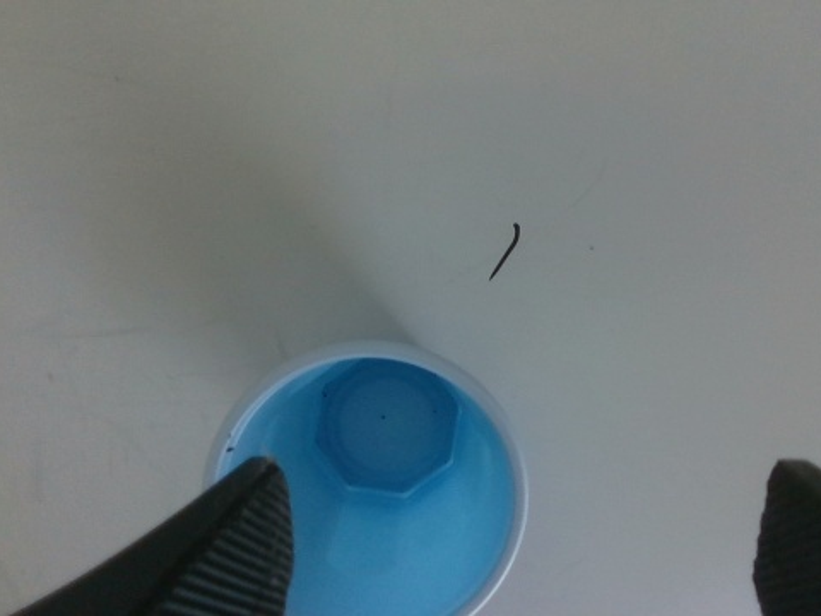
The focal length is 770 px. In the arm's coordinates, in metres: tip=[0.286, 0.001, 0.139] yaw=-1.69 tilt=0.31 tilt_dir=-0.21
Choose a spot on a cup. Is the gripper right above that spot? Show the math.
Cup: pixel (387, 476)
Spot straight below the gripper: (495, 384)
Offset right in the picture ≈ -0.035 m
Offset up in the picture ≈ -0.029 m
Picture right, in the arm's axes = (cos(yaw), sin(yaw)) = (cos(-1.69), sin(-1.69)) = (-0.119, -0.993)
Picture up, in the arm's axes = (-sin(yaw), cos(yaw)) = (0.993, -0.119)
Move = offset right × picture right + offset up × picture up = -0.035 × (-0.119, -0.993) + (-0.029) × (0.993, -0.119) = (-0.025, 0.038) m
Target = tip + move = (0.286, 0.001) + (-0.025, 0.038) = (0.261, 0.039) m
Length of the move = √((-0.025)² + 0.038²) = 0.045 m
Lined up (within 0.02 m)? 0.045 ≥ 0.02, so no
